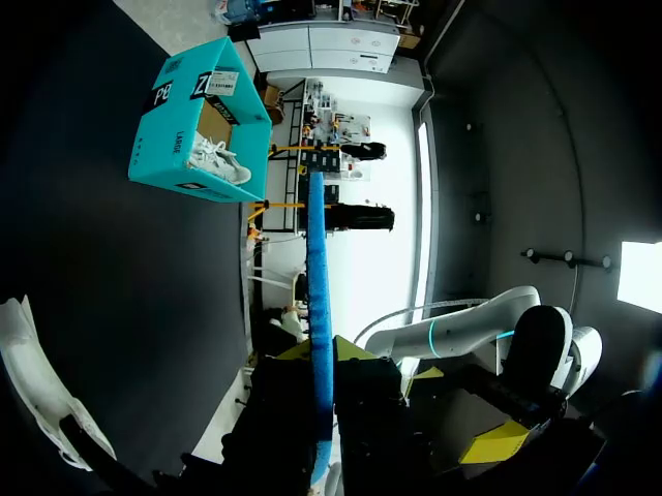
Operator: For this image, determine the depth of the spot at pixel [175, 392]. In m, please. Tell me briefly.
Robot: About 0.35m.
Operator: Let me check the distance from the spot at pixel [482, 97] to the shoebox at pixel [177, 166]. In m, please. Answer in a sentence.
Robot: I'd say 3.74m.
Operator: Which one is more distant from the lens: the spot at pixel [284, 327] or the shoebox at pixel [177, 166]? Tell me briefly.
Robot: Looks like the spot at pixel [284, 327].
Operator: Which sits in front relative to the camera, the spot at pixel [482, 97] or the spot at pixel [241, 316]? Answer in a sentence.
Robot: The spot at pixel [241, 316] is closer to the camera.
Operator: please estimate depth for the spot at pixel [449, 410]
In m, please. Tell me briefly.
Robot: 2.61m, roughly.
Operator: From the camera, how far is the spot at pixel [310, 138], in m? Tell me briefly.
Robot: 2.63m or so.
